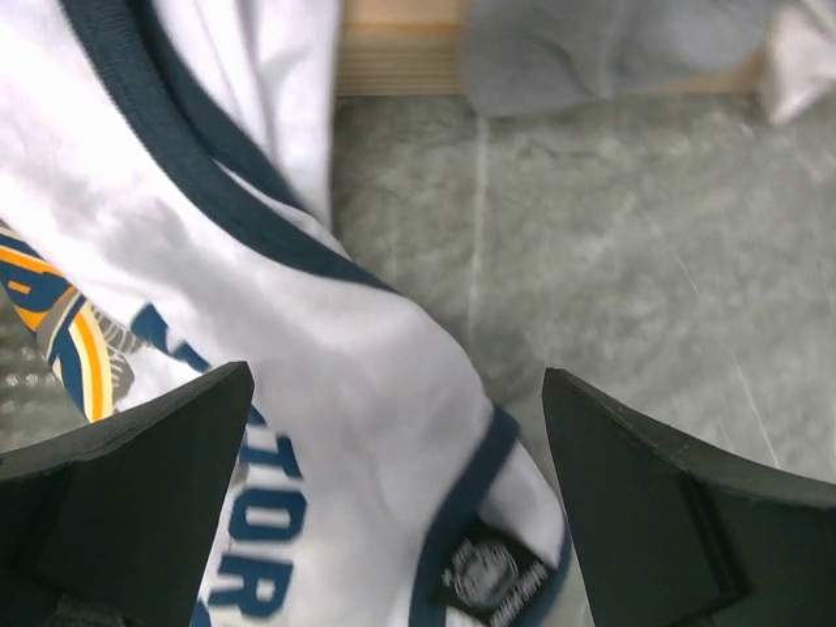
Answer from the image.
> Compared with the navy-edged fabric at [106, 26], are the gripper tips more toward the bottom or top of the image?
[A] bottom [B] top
A
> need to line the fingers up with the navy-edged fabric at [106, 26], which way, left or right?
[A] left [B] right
A
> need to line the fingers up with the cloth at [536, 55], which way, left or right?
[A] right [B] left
A
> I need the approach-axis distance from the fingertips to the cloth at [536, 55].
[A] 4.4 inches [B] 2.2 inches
A
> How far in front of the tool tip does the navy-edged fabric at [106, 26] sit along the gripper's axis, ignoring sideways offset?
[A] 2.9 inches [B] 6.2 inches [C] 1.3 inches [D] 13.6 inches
A
